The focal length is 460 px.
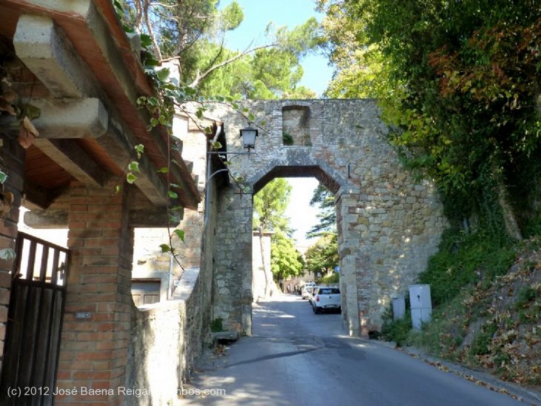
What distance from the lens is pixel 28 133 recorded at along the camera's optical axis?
72.6 inches

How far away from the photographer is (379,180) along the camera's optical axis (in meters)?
13.2

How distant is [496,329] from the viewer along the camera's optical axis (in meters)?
7.46

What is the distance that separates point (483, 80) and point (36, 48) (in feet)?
25.7

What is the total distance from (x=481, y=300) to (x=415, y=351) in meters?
1.73

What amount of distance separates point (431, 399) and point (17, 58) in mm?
5692

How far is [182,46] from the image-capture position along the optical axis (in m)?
16.2

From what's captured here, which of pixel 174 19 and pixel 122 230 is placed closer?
pixel 122 230

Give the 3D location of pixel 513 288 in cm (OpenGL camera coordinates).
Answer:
(424, -150, -798)

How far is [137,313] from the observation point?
390 centimetres

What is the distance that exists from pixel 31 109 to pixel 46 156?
1187 millimetres

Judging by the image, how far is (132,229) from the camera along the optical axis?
3.75 meters

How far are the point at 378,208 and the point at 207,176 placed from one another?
5.83 meters

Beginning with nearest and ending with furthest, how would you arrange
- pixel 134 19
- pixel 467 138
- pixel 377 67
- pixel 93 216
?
pixel 93 216 < pixel 467 138 < pixel 134 19 < pixel 377 67

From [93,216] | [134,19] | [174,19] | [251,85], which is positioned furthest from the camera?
[251,85]

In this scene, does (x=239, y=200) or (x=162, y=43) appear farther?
(x=162, y=43)

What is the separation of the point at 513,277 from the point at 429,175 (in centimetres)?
431

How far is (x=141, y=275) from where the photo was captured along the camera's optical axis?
8.44 metres

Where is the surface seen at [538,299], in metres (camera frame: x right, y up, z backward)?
(4.10, -1.47, -6.99)

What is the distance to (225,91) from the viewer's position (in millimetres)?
19406

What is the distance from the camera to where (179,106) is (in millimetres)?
2566

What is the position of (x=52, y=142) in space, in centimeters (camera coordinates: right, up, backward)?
(-113, 31, -237)

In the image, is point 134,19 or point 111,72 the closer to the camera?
point 111,72
